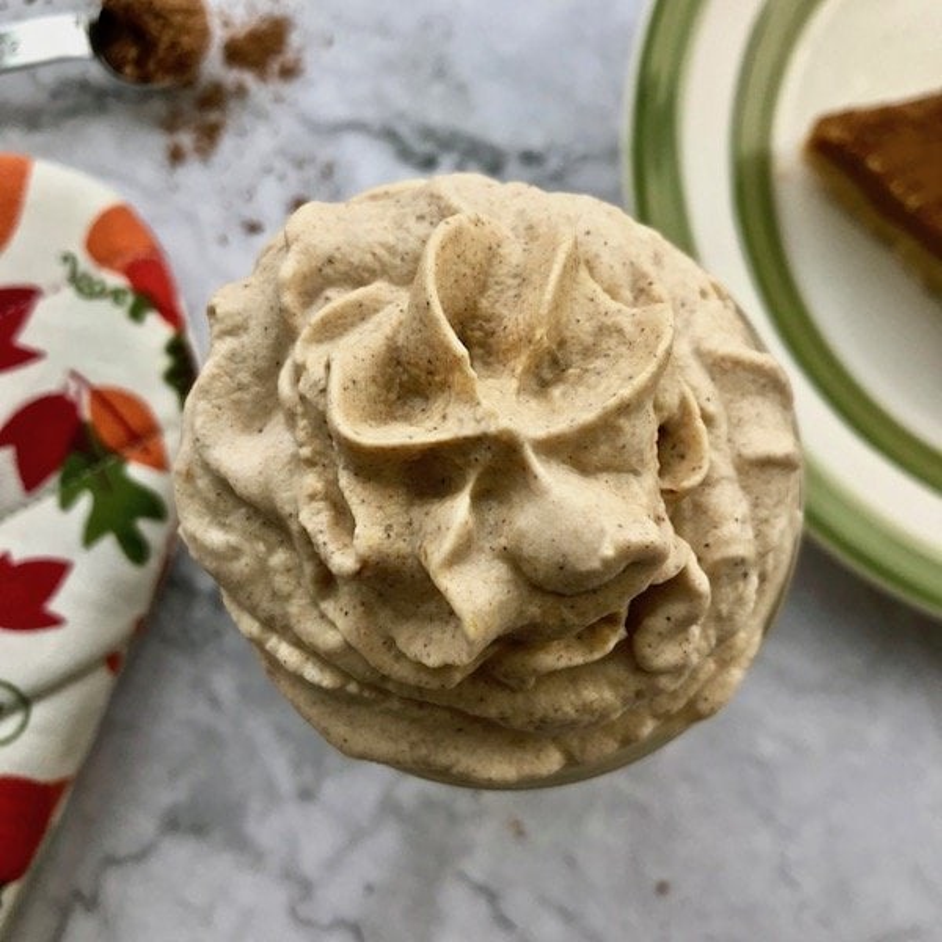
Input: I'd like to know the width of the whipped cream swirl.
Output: About 3.6 inches.
